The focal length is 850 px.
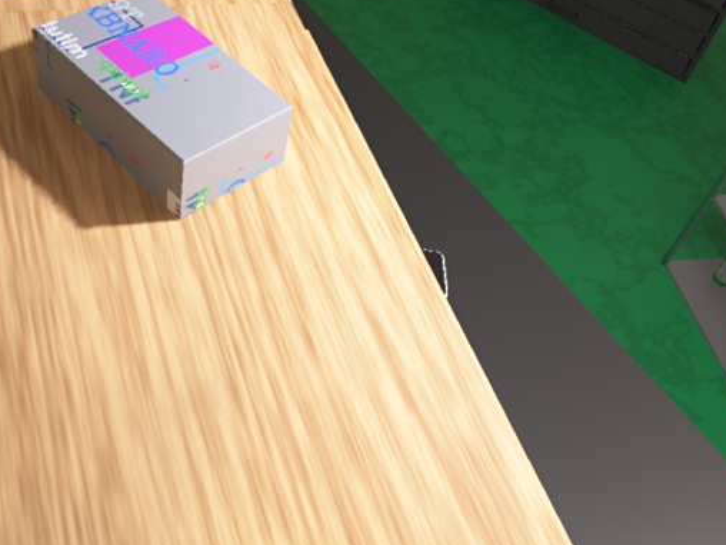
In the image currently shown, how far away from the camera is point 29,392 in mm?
340

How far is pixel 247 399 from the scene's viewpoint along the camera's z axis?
1.170ft

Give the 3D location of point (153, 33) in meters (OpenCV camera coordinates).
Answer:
(-0.106, -0.121, 0.431)

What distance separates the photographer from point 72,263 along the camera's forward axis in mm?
382

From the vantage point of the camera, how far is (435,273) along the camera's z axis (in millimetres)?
1004

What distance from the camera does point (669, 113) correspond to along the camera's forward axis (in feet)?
7.85

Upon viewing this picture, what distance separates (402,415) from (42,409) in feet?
0.47

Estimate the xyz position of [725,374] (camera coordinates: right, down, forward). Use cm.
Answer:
(78.6, 22.0, 181.9)

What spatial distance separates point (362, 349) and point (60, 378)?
12.6 centimetres

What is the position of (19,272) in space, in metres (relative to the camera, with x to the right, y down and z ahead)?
(-0.148, 0.000, 0.373)

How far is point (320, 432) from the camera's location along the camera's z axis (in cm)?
35.4

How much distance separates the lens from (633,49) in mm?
2515

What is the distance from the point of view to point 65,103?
0.43 m

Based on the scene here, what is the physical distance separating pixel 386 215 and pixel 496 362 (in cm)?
54.9

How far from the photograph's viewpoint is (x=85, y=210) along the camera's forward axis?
1.317 ft
